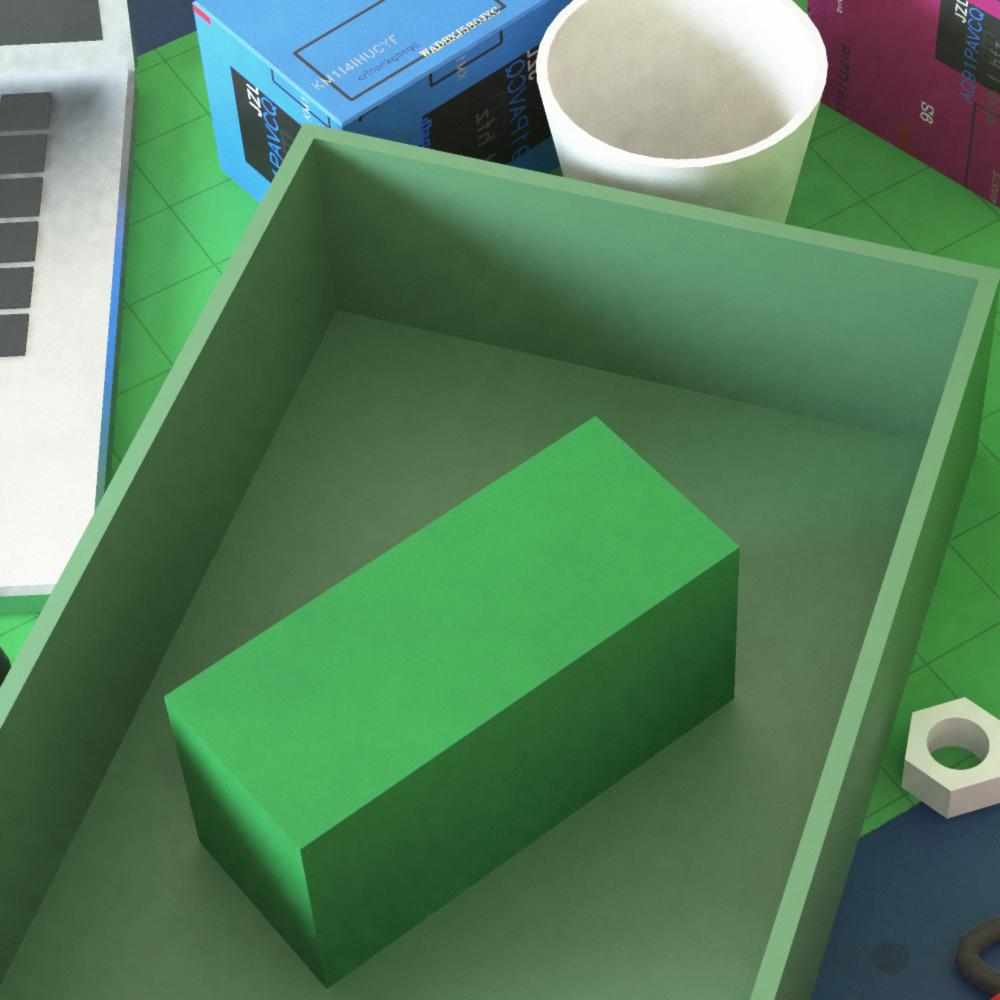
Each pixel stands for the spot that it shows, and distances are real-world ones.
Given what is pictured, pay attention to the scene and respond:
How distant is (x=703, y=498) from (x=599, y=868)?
12.4cm

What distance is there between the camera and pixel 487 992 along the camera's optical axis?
706mm

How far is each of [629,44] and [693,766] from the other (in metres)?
0.228

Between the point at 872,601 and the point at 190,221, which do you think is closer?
the point at 872,601

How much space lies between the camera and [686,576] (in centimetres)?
70.0

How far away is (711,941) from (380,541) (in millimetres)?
156

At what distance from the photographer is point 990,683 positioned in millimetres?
760

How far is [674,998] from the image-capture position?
0.703 metres

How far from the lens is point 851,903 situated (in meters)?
0.721

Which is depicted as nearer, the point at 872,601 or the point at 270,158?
the point at 872,601

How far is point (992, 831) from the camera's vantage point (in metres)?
0.733

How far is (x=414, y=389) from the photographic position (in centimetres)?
83.0

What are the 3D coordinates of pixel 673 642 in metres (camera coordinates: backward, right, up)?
(-0.714, 0.044, -0.036)

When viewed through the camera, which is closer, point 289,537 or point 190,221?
point 289,537

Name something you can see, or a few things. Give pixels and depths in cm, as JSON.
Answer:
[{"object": "nut", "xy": [945, 781], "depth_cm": 72.6}]

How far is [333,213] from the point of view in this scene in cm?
81.7

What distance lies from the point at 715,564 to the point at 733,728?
2.64 inches

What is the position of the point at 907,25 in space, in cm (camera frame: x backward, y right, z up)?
(-84.6, 12.2, 14.2)
